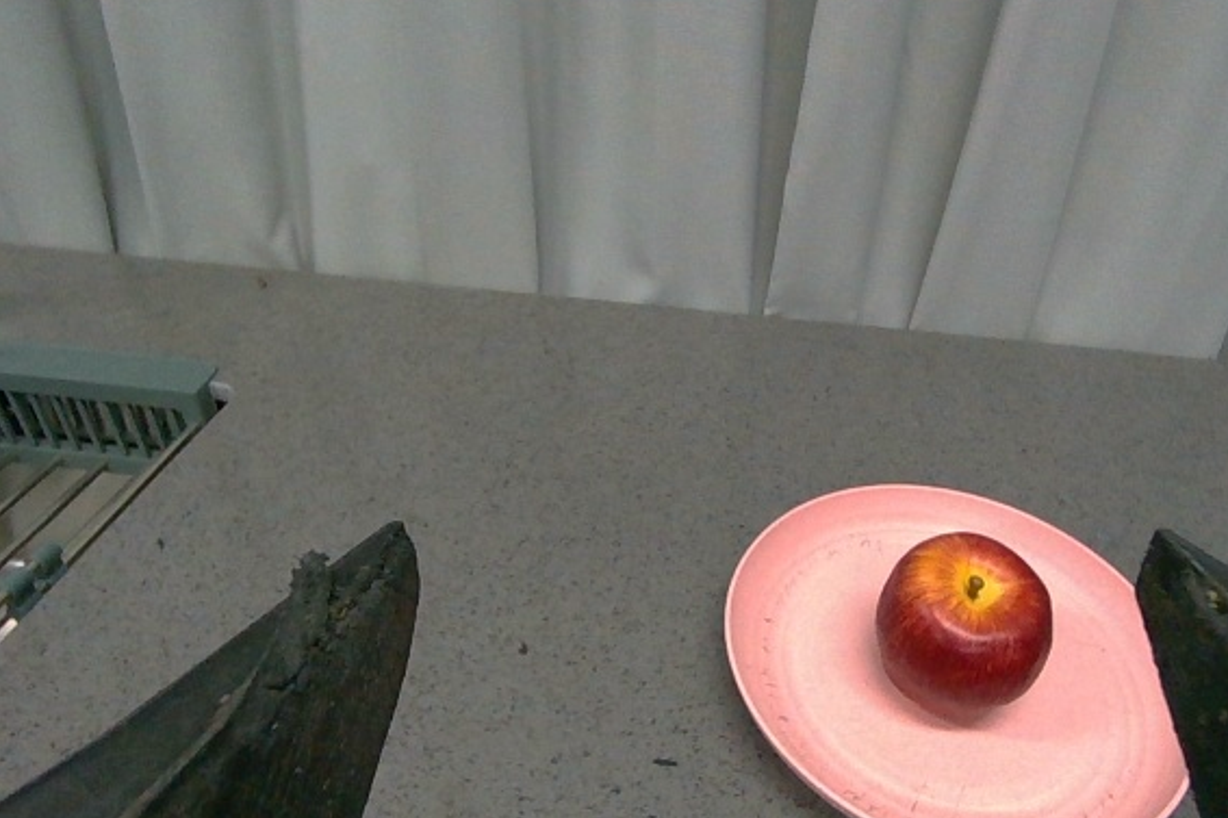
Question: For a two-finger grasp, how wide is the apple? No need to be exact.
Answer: approximately 8 centimetres

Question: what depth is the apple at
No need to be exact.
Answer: approximately 38 centimetres

